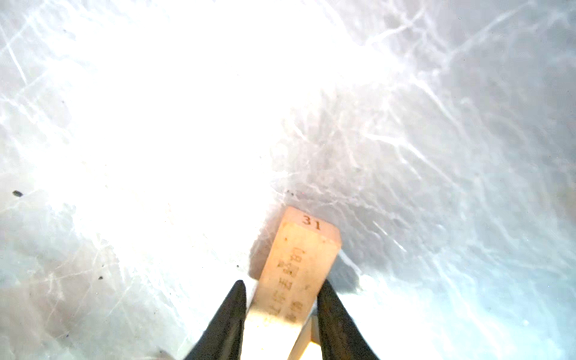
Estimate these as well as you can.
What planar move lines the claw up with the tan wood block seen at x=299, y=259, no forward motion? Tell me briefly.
Translate 0.8 centimetres right and 2.3 centimetres up.
